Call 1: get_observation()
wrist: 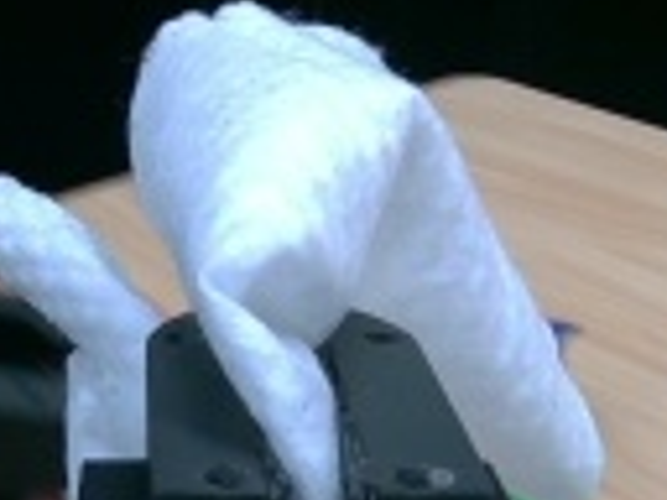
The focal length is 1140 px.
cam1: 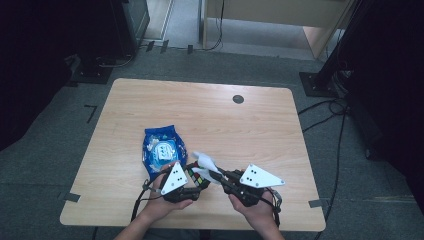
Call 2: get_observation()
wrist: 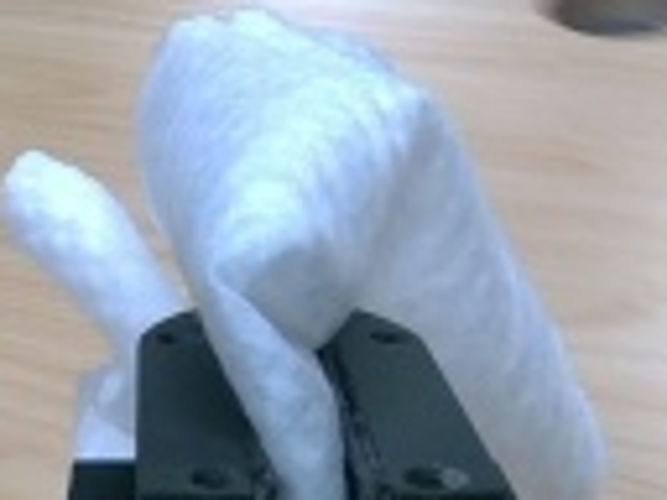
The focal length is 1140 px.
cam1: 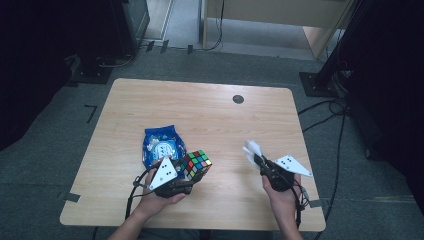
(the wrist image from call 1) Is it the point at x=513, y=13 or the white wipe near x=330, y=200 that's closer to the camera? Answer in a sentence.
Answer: Of the point at x=513, y=13 and the white wipe near x=330, y=200, the lower depth value goes to the white wipe near x=330, y=200.
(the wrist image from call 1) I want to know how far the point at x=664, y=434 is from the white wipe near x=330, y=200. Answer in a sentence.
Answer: A straight line from the point at x=664, y=434 to the white wipe near x=330, y=200 would be 32.9 centimeters long.
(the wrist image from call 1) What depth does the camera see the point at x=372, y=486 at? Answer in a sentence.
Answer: The range from the camera to the point at x=372, y=486 is 7.8 centimeters.
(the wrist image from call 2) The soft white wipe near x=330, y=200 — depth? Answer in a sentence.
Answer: Along the camera's viewing axis, the soft white wipe near x=330, y=200 is 9.8 centimeters out.
